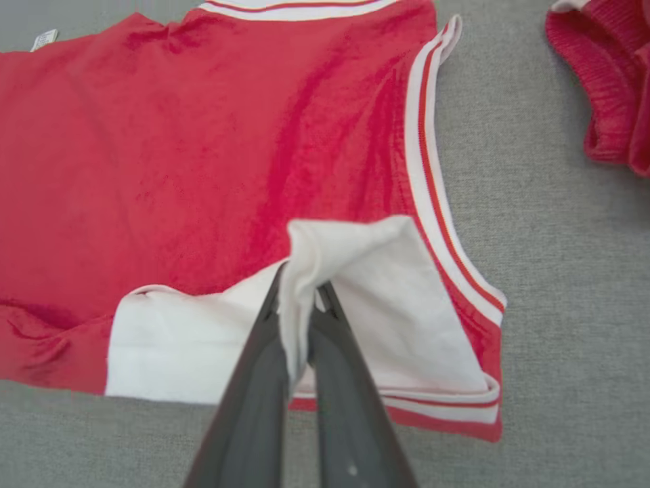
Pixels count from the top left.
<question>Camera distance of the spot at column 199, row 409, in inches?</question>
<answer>approx. 6.8 in</answer>
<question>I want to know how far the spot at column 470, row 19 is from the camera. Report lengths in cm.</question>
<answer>approx. 21.5 cm</answer>
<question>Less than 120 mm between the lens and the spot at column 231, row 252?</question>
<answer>no</answer>
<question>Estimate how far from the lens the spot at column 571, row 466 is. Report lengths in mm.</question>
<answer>approx. 151 mm</answer>
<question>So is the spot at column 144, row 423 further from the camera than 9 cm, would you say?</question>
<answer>yes</answer>
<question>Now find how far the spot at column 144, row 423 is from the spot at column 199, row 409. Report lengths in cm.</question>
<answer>approx. 3.4 cm</answer>
